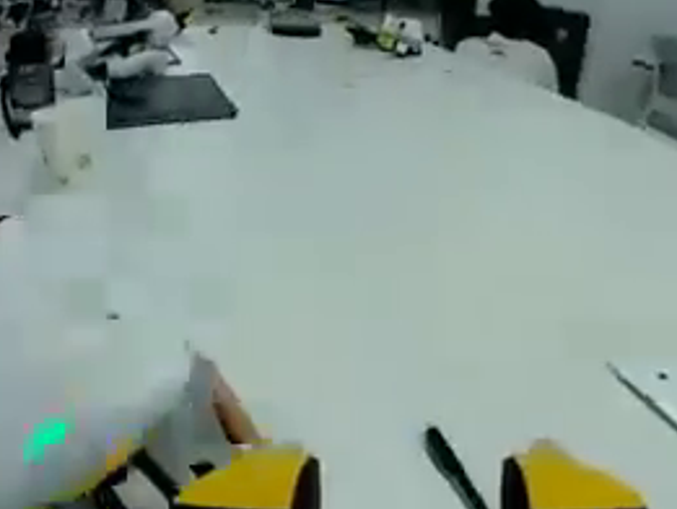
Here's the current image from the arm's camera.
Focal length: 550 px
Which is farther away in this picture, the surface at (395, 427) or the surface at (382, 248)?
The surface at (382, 248).
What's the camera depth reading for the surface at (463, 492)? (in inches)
10.2 inches.
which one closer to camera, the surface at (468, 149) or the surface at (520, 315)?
The surface at (520, 315).
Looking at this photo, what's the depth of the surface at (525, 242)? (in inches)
19.0 inches.
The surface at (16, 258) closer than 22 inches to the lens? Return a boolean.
True
